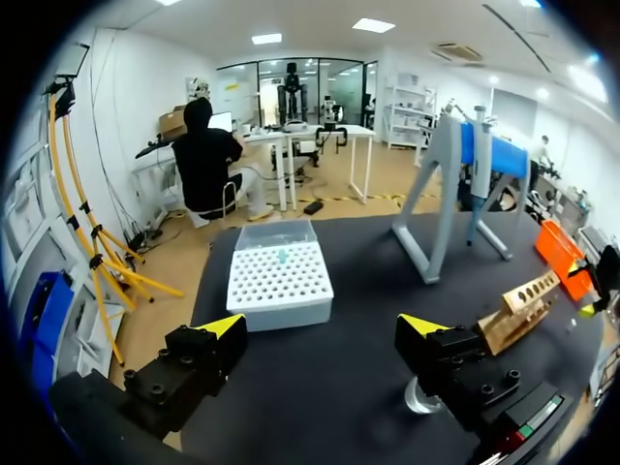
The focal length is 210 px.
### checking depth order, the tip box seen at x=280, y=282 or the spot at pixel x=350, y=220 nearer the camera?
tip box seen at x=280, y=282

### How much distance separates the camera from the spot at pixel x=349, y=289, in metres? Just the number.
0.323

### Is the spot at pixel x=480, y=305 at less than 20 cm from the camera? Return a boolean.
False

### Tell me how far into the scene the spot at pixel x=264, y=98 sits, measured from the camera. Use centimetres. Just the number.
430.1

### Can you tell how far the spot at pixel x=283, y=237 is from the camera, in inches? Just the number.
15.5

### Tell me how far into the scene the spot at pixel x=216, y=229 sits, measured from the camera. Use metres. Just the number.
1.739

